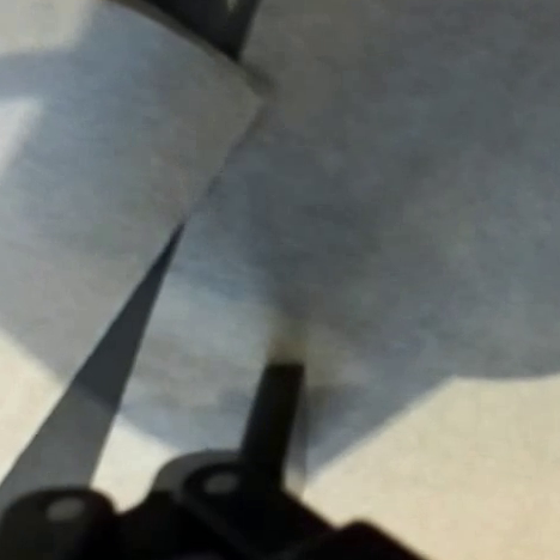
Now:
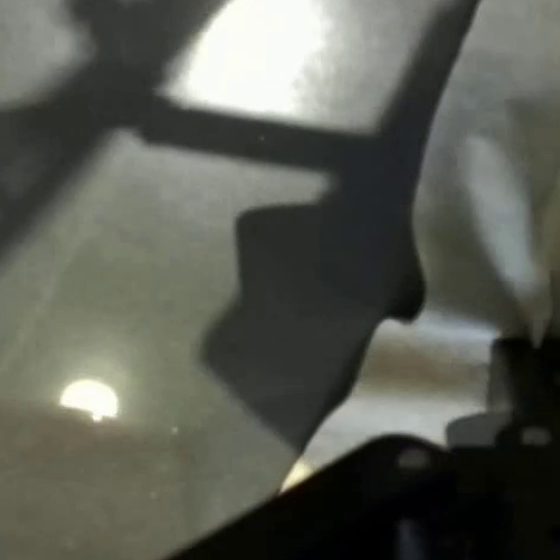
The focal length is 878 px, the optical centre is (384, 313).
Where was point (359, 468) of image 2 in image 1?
on the gripper
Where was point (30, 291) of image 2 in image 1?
out of view
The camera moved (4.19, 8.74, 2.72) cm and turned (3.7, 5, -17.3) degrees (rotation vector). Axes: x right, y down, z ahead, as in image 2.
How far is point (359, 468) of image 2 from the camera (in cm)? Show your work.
Match in image 1: it moves with the camera, so can't triangulate
Depth ~ 11.7 cm
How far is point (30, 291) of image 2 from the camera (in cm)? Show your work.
Match in image 1: out of view, so can't triangulate
Depth ~ 16.3 cm
